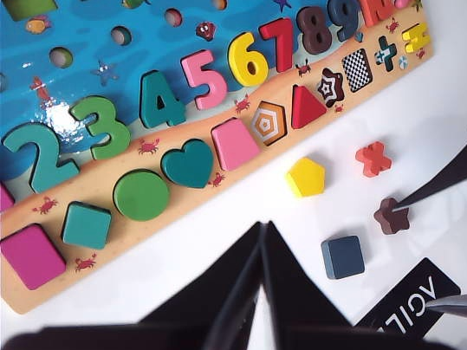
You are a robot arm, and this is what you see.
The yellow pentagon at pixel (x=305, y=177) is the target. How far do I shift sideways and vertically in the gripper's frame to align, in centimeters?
In the end effector's frame, pointing the fingers straight at the yellow pentagon at pixel (x=305, y=177) calls for a shift of 1.6 centimeters to the right and 7.2 centimeters down.
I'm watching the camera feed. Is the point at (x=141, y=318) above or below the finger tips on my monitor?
In the photo, the point at (x=141, y=318) is below the finger tips.
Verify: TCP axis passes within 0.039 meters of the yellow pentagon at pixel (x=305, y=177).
no
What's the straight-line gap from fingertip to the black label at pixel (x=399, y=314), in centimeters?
Around 32.8 centimeters to the black label at pixel (x=399, y=314).
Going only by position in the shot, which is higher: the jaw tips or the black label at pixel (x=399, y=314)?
In the shot, the jaw tips appear higher than the black label at pixel (x=399, y=314).
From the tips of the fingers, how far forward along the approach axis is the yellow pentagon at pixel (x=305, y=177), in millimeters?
184 millimeters.
